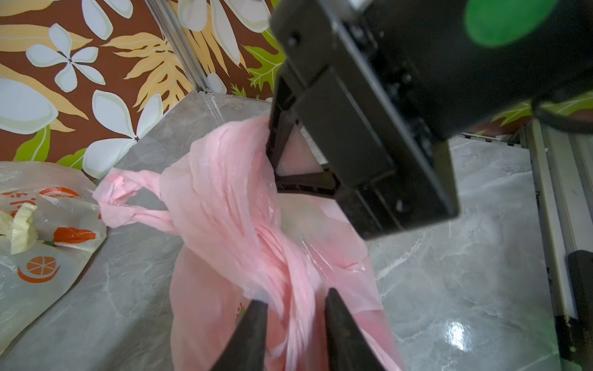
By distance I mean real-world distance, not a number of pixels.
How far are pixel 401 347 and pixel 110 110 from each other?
63.2 centimetres

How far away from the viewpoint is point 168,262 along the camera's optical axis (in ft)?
0.989

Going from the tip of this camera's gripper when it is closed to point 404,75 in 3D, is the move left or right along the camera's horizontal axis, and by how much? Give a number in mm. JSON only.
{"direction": "right", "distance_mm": 32}

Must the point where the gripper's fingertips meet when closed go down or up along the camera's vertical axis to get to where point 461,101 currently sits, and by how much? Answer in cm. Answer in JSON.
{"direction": "up", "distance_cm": 7.2}

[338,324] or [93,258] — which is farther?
[93,258]

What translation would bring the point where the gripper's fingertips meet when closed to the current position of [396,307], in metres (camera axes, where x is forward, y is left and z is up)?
(0.137, -0.114, -0.079)

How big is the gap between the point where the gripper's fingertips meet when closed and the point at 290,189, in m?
0.057

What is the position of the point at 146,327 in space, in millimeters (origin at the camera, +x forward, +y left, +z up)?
(260, 185, -169)

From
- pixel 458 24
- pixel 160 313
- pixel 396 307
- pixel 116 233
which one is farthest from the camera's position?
pixel 116 233

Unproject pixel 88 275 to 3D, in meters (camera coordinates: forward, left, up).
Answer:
(0.309, 0.308, -0.129)

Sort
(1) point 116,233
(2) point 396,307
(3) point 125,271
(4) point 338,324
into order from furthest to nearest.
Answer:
(1) point 116,233, (3) point 125,271, (2) point 396,307, (4) point 338,324

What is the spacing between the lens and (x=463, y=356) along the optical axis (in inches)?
7.96

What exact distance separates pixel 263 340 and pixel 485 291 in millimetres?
275

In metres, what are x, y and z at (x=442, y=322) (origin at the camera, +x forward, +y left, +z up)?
(0.219, -0.156, -0.137)

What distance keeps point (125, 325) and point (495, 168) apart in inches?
21.56

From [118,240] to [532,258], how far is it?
56.7cm

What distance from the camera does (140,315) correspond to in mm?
268

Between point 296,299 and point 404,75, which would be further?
point 296,299

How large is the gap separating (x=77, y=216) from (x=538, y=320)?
23.15 inches

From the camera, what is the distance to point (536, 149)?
31.0 centimetres

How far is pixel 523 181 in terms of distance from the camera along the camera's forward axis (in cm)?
28.7

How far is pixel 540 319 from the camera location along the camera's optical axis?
0.209 metres

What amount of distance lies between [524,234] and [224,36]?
2.011 ft

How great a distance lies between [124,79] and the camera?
0.453 metres

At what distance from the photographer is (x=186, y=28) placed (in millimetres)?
503

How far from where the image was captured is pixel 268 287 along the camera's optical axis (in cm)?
8.6

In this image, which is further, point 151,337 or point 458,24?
point 151,337
